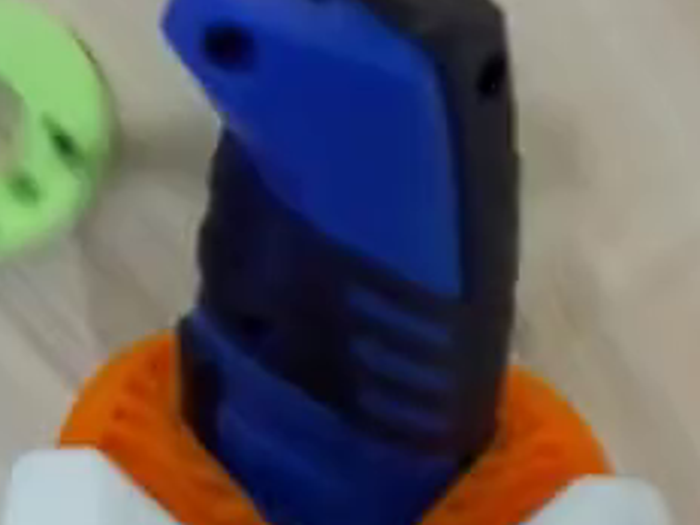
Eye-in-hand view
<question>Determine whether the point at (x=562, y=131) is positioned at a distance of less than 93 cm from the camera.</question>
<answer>yep</answer>
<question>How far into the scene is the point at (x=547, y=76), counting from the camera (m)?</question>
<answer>The depth is 0.418 m.</answer>
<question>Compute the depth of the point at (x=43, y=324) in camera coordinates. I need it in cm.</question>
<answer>Approximately 39.1 cm.</answer>
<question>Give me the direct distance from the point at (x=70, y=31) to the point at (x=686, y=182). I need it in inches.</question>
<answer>About 9.4 in apart.</answer>
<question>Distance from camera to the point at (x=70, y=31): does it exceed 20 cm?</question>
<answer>yep</answer>
